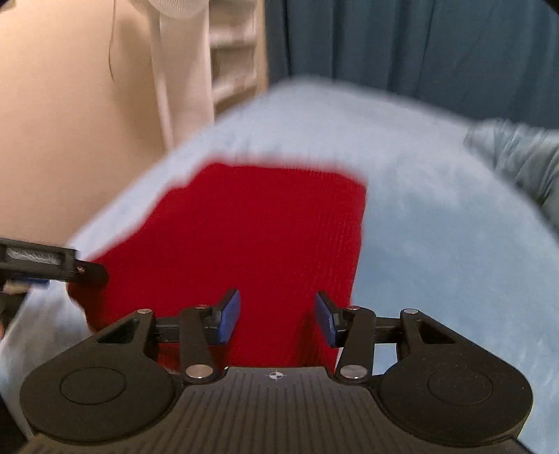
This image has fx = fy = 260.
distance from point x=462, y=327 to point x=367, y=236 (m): 0.186
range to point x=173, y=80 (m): 0.850
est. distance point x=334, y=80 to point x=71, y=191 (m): 1.226
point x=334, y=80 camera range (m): 1.114
